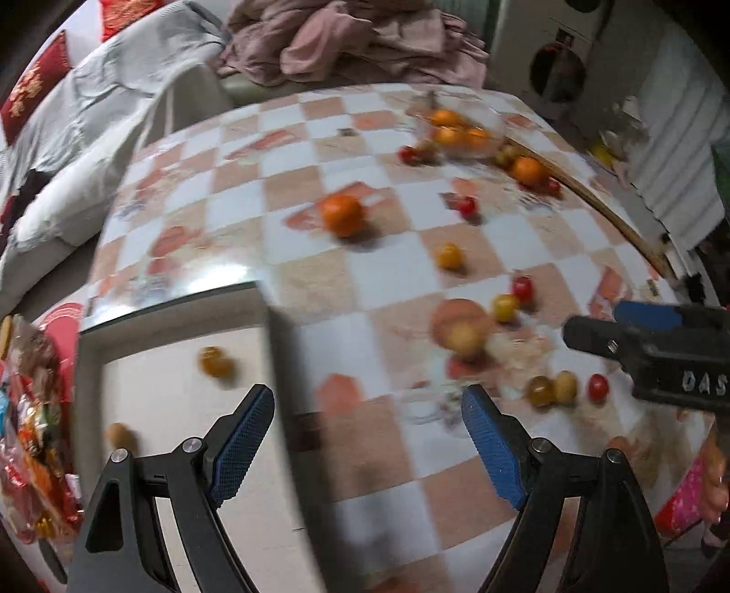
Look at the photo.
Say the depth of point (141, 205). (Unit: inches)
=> approx. 10.7 inches
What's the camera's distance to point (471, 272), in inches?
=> approx. 9.0 inches
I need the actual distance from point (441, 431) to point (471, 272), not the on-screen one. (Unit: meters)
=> approx. 0.133 meters
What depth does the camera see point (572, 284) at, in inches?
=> approx. 9.0 inches
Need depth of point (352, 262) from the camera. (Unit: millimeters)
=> approx. 231 millimeters
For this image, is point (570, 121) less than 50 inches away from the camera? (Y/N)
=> N
